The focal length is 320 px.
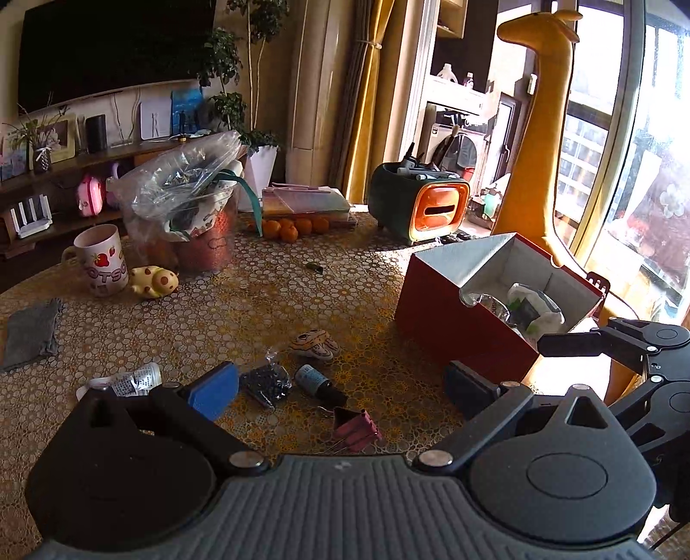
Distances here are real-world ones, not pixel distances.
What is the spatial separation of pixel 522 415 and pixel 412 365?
0.327m

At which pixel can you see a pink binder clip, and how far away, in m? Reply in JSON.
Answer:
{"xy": [356, 427], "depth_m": 0.269}

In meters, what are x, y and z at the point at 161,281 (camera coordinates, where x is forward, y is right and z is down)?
(0.422, -0.262, -0.008)

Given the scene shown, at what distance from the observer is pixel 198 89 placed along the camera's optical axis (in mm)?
1530

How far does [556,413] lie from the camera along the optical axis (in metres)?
0.069

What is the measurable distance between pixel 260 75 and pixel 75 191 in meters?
1.291

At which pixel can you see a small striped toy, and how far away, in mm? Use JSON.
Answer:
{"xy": [314, 343], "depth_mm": 371}

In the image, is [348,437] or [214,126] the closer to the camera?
[348,437]

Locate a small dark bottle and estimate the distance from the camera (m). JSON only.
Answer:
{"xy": [319, 384], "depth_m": 0.331}

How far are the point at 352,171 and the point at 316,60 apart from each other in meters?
0.695

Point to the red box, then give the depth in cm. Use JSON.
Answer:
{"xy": [457, 318], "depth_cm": 36.3}

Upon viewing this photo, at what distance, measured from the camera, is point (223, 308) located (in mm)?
446

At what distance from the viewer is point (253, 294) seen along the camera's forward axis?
481 mm

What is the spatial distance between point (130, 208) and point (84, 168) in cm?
151.3

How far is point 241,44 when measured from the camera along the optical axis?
1.372 metres

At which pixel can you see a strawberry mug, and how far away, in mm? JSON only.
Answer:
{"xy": [101, 265], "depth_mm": 395}

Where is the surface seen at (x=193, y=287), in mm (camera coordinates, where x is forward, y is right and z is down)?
(476, -233, 0)

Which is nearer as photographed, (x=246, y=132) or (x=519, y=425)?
(x=519, y=425)

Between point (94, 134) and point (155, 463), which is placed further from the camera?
point (94, 134)

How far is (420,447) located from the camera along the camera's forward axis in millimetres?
301

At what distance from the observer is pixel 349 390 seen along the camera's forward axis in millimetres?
357

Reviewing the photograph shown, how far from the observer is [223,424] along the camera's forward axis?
0.296 meters

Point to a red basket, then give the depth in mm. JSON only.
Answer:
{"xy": [190, 206], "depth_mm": 458}
